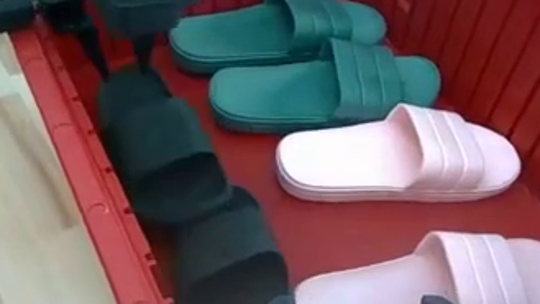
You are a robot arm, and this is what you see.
<question>Going by the picture, should the strap located at <363, 63> be shifted right or left to make it less off-centre? Answer in JSON.</question>
<answer>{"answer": "left"}</answer>
<question>Does a band rising from the image's bottom edge touch the strap located at <363, 63> before it touches the pale pink slide located at <419, 158>? Answer in JSON.</question>
<answer>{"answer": "no"}</answer>
